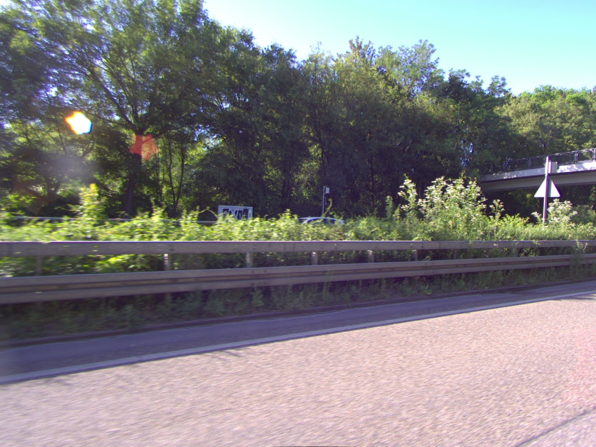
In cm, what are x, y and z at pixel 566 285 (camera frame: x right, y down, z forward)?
(719, 158, 945)

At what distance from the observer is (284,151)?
2564 centimetres

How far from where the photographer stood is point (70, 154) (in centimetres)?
2335

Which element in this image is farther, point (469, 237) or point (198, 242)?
point (469, 237)

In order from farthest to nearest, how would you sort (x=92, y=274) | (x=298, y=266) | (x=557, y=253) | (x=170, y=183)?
(x=170, y=183), (x=557, y=253), (x=298, y=266), (x=92, y=274)

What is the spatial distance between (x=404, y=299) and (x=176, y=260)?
440 centimetres

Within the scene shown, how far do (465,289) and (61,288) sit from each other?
7.71 metres

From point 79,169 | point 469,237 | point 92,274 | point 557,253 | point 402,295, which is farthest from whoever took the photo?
point 79,169

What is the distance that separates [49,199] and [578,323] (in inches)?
1051

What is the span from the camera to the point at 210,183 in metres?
23.9

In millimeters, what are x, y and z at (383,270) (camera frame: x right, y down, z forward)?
(1760, 925, 7444)

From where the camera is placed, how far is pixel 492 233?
10575 mm

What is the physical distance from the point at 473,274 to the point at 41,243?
8691 millimetres

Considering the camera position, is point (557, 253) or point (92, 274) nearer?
point (92, 274)

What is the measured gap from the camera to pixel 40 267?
520cm

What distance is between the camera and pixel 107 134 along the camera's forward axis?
20.5m

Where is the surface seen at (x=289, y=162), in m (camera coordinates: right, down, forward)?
(-0.59, -4.14, 26.21)

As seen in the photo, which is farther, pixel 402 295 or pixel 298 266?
pixel 402 295

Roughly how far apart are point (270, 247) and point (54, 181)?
24.9 m

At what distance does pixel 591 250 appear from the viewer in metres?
12.3

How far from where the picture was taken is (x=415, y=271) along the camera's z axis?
779 centimetres

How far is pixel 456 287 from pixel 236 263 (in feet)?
16.4

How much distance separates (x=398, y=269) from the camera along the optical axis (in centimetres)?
764
